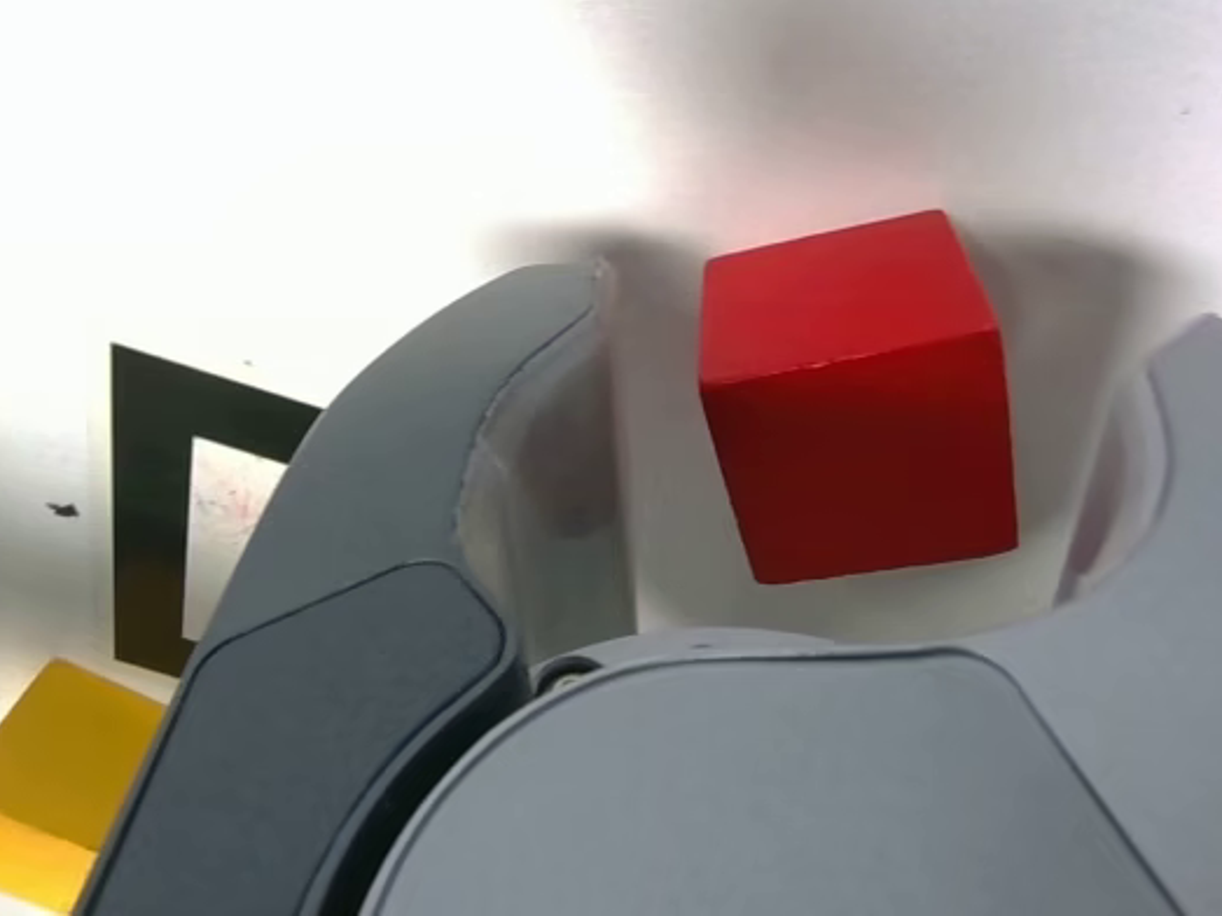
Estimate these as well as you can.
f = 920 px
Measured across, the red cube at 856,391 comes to 1.6 inches.
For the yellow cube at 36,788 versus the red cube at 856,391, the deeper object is the yellow cube.
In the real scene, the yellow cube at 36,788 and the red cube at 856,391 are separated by 8.8 inches, point to point.
